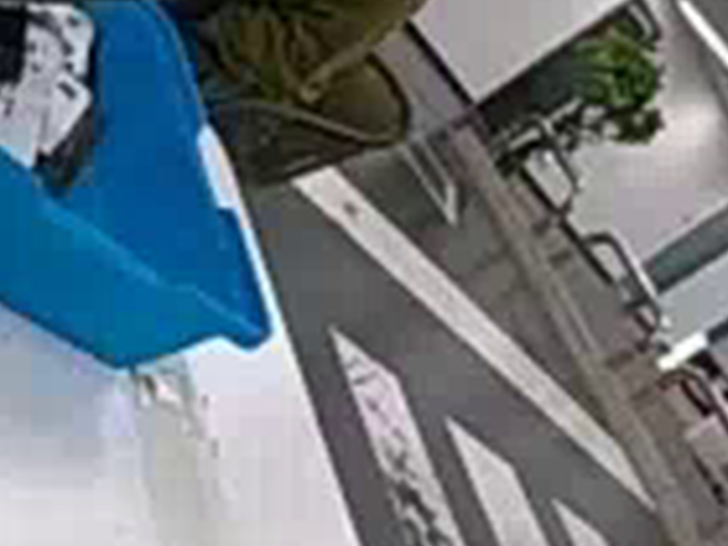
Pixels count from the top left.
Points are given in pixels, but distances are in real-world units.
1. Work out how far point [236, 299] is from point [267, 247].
2.95 metres
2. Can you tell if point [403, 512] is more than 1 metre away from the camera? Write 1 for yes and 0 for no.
1
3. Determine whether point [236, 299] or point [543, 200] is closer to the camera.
Point [236, 299]
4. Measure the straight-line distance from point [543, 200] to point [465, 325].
2.52 metres
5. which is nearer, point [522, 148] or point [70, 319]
Point [70, 319]
